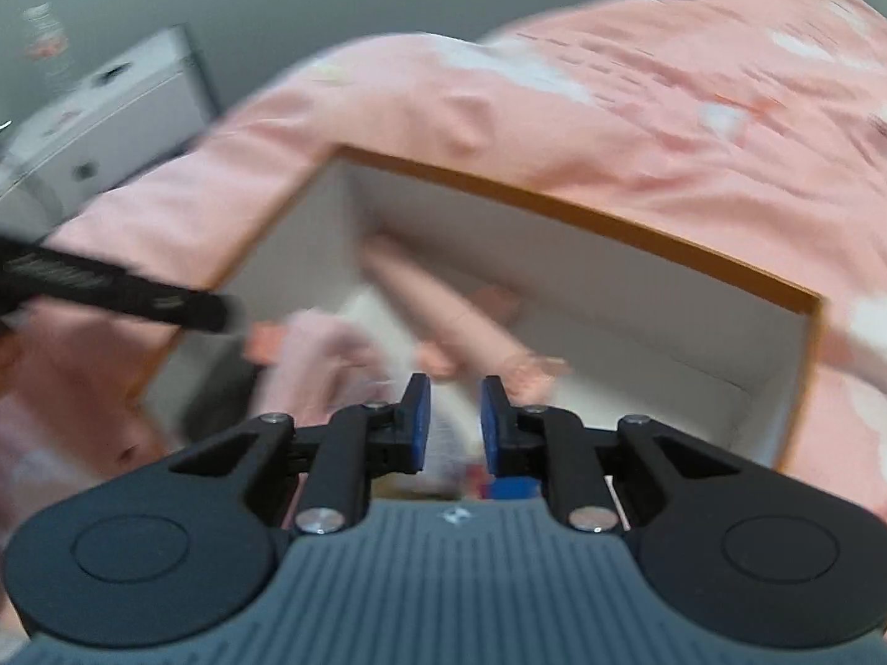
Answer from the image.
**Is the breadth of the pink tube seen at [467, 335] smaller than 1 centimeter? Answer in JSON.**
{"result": false}

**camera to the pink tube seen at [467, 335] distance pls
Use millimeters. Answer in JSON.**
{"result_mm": 281}

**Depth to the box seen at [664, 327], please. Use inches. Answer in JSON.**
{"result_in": 10}

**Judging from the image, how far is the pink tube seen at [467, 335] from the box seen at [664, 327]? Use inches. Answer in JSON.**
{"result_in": 5}

